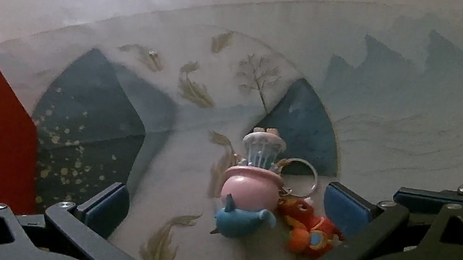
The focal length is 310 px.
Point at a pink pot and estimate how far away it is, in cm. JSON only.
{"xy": [254, 187], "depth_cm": 16.9}
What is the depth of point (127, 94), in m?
0.237
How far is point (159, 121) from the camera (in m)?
0.225
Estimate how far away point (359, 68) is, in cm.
27.8
